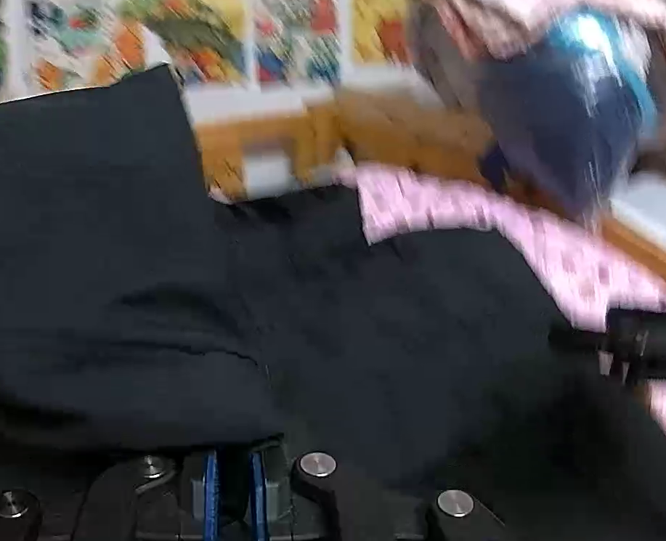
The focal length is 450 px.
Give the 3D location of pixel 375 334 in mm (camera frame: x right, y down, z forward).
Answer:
(35, 51, 358)

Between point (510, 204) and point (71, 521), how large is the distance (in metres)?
0.63

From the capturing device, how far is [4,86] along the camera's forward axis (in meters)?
0.70

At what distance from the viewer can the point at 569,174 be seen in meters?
0.54

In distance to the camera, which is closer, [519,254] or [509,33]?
[519,254]

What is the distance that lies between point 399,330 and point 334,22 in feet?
3.23

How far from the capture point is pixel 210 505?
0.07 metres

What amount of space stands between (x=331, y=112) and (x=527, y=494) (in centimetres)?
101.2

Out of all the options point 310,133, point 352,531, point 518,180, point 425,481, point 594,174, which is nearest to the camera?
point 352,531

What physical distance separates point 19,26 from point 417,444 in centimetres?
100.5

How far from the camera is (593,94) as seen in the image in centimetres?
47.9

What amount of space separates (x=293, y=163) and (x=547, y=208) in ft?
2.30

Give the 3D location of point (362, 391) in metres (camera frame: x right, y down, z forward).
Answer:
(0.023, 0.086, 0.314)

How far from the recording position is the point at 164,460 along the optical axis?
77 millimetres

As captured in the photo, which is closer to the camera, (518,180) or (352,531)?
(352,531)

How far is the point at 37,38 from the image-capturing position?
0.70 m

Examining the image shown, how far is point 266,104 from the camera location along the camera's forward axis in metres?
1.06

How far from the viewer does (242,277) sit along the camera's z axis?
0.40 meters

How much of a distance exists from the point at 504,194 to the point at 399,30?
76.7cm

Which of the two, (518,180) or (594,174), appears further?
(518,180)

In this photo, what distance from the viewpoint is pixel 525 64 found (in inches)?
20.86

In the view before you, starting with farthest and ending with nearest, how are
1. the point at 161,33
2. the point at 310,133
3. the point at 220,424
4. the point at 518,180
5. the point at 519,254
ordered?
the point at 310,133 > the point at 161,33 > the point at 518,180 > the point at 519,254 > the point at 220,424

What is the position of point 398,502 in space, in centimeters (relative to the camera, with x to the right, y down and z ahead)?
(1.4, 4.2, 7.5)
